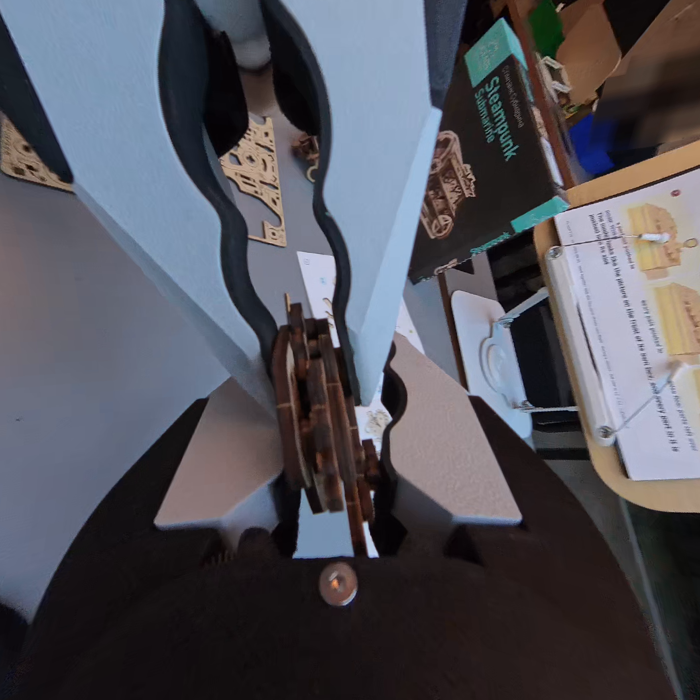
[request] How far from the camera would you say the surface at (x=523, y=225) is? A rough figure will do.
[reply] 31 centimeters.
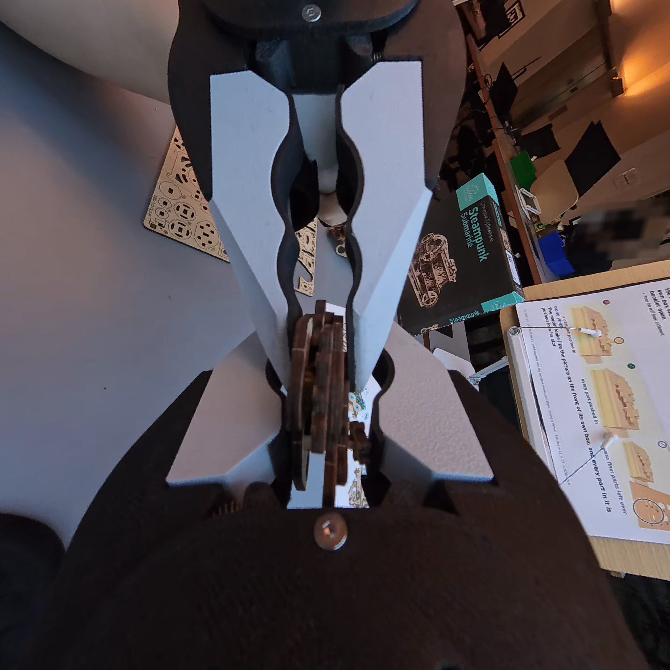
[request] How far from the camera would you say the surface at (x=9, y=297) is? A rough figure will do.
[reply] 18 centimeters.
